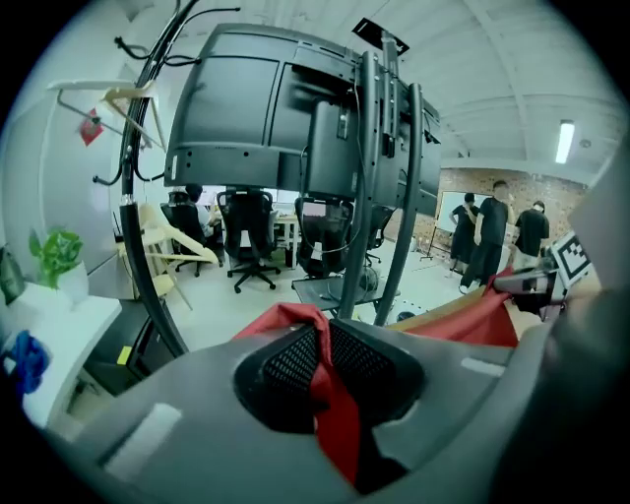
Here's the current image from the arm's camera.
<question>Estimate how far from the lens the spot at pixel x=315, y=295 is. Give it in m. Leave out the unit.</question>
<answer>0.55</answer>
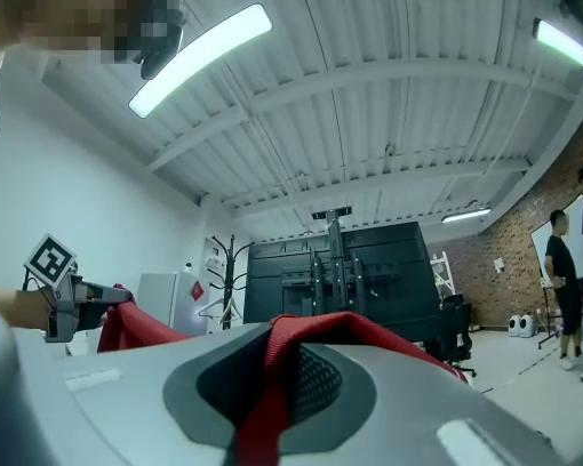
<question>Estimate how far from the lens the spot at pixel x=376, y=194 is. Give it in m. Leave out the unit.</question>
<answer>2.55</answer>
